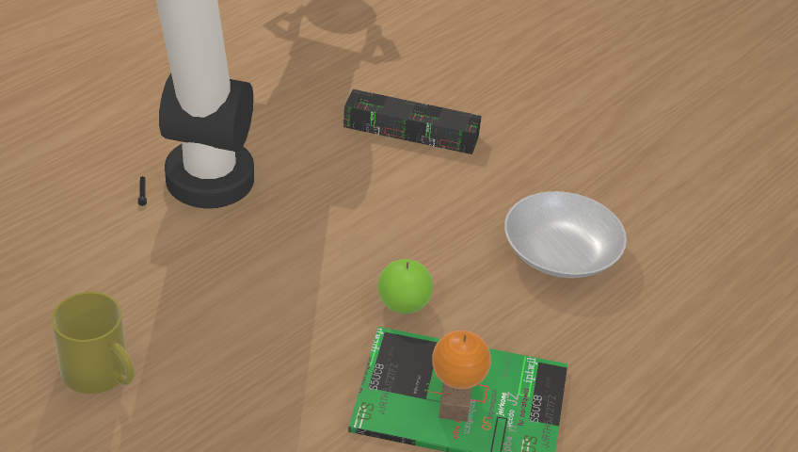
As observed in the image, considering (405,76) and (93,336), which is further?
(405,76)

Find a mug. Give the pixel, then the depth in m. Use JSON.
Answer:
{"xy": [95, 355], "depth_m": 1.472}

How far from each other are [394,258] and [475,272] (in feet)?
0.366

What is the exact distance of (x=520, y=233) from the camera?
1.758 m

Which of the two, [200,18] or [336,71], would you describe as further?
[336,71]

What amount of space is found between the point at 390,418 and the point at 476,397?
112 millimetres

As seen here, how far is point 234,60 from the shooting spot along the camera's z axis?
2.037m

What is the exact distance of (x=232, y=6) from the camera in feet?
7.065

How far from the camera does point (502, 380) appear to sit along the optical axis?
1561 millimetres

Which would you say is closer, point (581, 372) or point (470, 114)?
point (581, 372)

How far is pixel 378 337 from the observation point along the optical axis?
62.99 inches

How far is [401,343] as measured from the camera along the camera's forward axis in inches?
62.81

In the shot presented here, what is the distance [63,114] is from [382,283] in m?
0.614

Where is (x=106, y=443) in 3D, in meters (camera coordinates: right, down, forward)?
(-0.338, 0.251, 1.463)

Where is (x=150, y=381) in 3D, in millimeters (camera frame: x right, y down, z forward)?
(-302, 189, 1534)

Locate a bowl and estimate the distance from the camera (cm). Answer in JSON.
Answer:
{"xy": [565, 234], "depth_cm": 177.6}

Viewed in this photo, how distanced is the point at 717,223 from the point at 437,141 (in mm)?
427

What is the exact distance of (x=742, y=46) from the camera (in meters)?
2.166

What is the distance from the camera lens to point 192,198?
1.757 metres
